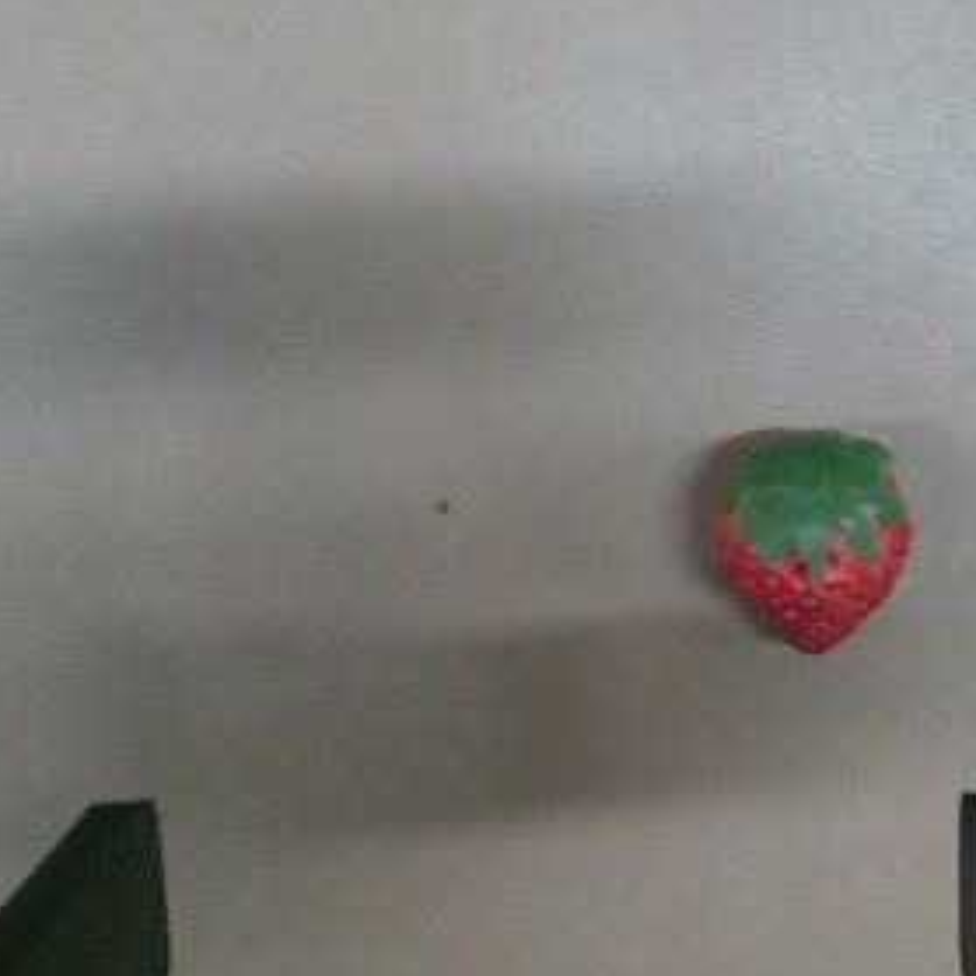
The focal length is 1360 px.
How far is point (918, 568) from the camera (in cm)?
23.8
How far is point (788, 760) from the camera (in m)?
0.240
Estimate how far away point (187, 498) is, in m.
0.235
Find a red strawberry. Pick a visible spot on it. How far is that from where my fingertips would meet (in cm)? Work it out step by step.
Where the fingertips would meet: at (563, 816), depth ≈ 16.4 cm
Red strawberry: at (809, 529), depth ≈ 21.6 cm
Ahead = object depth − fingertip depth = 21.6 − 16.4 = 5.2 cm
Right of the fingertips ≈ 3.6 cm
Down from the fingertips ≈ -2.7 cm
Total distance = √(ahead² + right² + down²) = √(5.2² + 3.6² + (-2.7)²) = 6.9 cm
